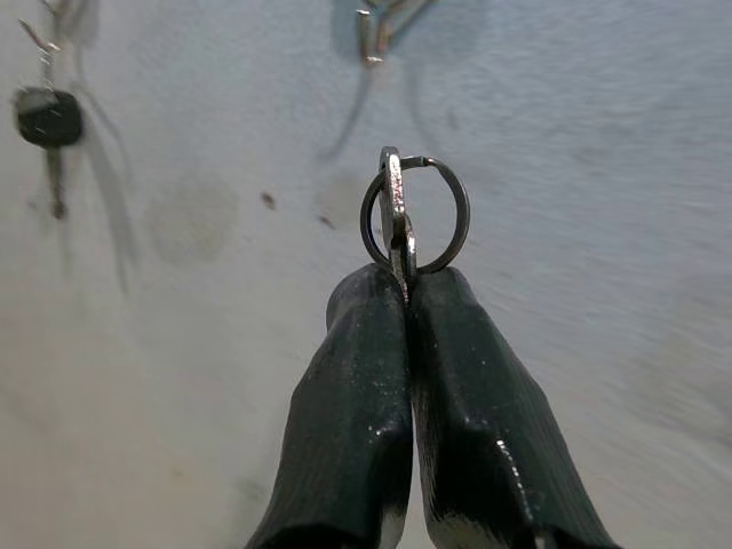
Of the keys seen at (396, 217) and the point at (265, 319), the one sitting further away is the point at (265, 319).
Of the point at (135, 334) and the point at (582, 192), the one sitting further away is the point at (135, 334).
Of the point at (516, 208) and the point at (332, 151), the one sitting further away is the point at (332, 151).
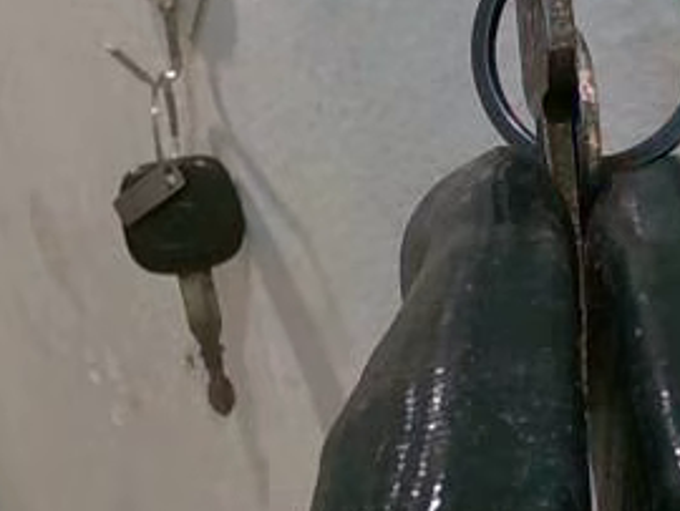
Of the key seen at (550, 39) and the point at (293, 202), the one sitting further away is the point at (293, 202).
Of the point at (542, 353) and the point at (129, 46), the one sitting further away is the point at (129, 46).
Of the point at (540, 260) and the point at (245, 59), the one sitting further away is the point at (245, 59).
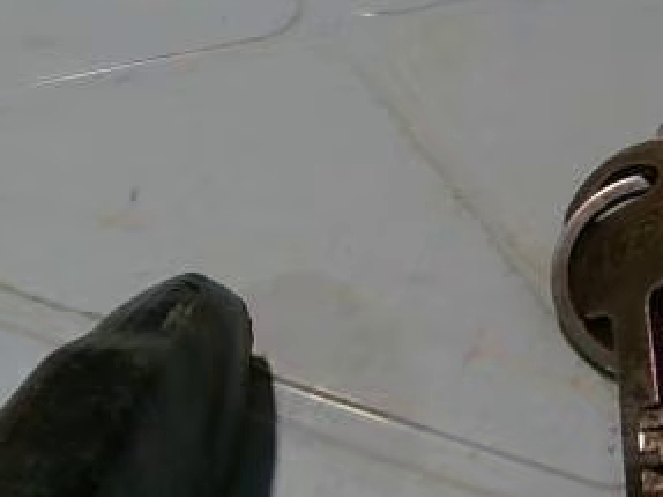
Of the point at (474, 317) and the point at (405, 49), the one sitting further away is the point at (405, 49).
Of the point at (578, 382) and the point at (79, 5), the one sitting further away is the point at (79, 5).
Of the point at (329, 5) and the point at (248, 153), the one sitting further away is the point at (329, 5).
